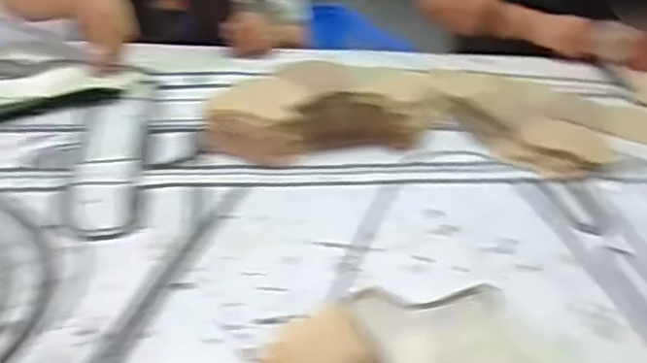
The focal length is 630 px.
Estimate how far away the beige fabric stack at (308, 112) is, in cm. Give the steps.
Endpoints: (204, 128), (436, 99)
Real size ≈ 33.3 cm
Size in the image = √((436 − 204)² + (128 − 99)²) = 234 px
Depth = focal length × real size / size in the image = 630 × 33.3 / 234 = 89.7 cm
